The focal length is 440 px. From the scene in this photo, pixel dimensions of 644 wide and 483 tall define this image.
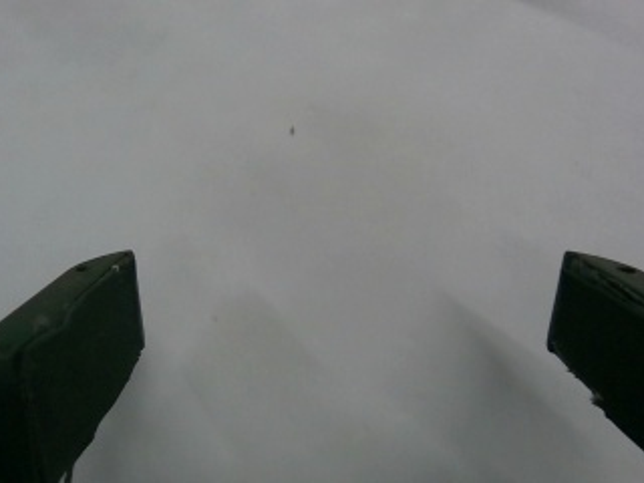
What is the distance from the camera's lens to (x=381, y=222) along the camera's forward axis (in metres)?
0.130

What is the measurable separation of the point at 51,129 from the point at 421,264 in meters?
0.128

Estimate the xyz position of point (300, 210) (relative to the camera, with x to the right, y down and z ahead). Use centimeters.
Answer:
(-0.6, -0.9, 13.1)

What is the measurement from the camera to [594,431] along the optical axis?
106mm

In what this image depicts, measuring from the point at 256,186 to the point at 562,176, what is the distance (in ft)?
0.317

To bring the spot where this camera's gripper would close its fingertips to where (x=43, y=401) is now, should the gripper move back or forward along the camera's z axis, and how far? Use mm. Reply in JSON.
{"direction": "back", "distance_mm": 55}

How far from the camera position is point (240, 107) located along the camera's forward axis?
0.491ft

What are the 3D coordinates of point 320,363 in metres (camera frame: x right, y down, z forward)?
(0.000, 0.031, 0.110)

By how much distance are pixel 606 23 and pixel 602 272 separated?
152mm

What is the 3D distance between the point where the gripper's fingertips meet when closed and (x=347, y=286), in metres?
0.010

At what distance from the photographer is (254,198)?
0.434ft

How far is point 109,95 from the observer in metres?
0.150

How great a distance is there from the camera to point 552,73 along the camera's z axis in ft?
0.535

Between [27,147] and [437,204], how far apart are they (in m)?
0.133

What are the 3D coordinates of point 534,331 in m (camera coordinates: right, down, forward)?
(0.056, 0.024, 0.117)

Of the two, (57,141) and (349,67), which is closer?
(57,141)

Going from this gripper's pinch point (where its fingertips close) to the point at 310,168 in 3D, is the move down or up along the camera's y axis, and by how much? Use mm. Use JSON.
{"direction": "up", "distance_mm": 30}

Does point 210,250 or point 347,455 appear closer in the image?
point 347,455

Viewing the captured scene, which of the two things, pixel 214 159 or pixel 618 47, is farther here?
pixel 618 47

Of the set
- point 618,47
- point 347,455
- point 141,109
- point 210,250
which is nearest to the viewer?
point 347,455

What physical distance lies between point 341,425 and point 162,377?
0.045 metres

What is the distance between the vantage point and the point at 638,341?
0.226ft

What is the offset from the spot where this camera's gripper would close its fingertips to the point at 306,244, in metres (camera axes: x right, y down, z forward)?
(-0.009, -0.006, 0.013)

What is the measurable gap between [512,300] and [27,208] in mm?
143

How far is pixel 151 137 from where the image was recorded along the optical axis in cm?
14.2

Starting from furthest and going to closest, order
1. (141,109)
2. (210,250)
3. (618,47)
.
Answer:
1. (618,47)
2. (141,109)
3. (210,250)

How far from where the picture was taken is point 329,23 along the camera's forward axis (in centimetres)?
17.2
